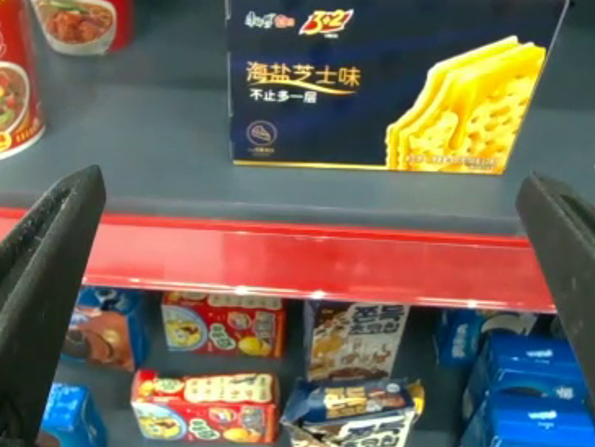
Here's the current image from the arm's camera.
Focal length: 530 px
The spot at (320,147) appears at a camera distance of 0.30 metres.
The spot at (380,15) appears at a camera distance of 0.25 metres.
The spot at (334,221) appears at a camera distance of 0.27 metres.
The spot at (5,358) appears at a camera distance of 0.08 metres.
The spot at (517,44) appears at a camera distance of 0.25 metres.
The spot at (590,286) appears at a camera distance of 0.10 metres.
